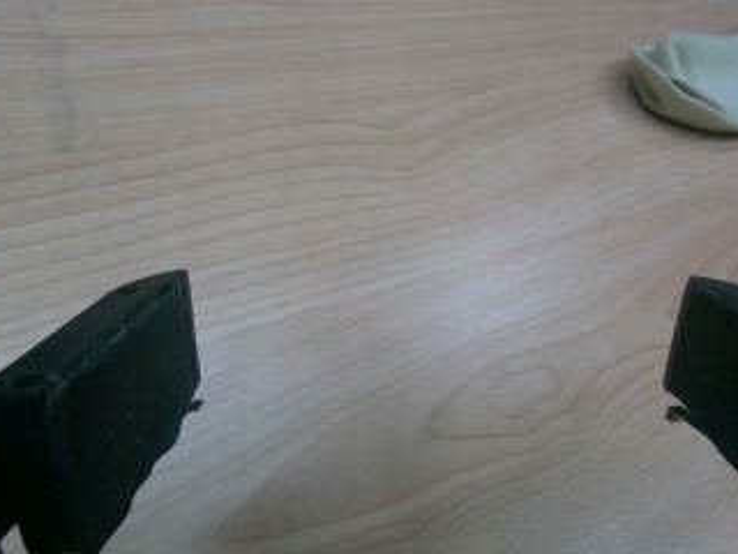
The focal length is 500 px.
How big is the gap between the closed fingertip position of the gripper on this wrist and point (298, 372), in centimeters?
4.7

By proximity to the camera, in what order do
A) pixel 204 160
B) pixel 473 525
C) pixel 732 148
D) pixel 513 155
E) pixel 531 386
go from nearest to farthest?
pixel 473 525 → pixel 531 386 → pixel 204 160 → pixel 513 155 → pixel 732 148

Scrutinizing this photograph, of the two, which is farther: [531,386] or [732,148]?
[732,148]

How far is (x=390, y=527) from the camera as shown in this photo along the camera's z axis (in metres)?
0.12

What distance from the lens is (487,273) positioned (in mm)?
170

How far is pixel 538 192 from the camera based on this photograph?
197 millimetres

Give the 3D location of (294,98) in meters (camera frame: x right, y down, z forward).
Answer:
(-0.032, -0.076, 0.215)

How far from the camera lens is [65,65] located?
0.21 metres

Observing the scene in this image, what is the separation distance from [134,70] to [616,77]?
235mm

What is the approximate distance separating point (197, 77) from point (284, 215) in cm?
8.8

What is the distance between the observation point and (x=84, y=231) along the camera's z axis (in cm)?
16.1

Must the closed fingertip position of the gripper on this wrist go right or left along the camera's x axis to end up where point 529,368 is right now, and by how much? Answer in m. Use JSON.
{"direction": "right", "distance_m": 0.035}

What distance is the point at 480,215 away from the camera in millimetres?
186

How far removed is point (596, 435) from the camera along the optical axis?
139 millimetres

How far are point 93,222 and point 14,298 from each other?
0.107 ft

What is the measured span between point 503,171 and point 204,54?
0.14m

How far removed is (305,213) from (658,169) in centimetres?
15.7

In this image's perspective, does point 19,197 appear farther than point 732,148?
No

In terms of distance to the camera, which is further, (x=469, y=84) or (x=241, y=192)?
(x=469, y=84)

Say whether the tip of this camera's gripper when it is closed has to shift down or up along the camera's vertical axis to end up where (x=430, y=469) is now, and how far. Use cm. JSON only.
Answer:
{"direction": "down", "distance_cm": 4.2}

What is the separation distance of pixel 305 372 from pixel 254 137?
103 millimetres

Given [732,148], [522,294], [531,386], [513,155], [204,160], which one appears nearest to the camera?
[531,386]

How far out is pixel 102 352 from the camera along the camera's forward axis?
0.07 m

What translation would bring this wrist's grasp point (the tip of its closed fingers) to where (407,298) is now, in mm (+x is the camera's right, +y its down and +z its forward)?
(-1, -1, 46)

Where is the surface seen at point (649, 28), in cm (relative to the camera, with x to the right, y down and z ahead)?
(17.1, -15.2, 29.8)

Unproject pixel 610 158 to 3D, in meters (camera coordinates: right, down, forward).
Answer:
(0.106, -0.052, 0.216)

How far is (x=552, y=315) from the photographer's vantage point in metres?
0.16
